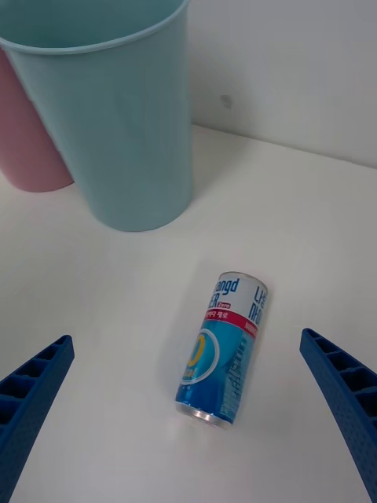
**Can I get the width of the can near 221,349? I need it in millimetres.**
51 millimetres

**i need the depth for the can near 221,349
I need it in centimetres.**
26.8 centimetres

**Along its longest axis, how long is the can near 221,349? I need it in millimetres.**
136 millimetres

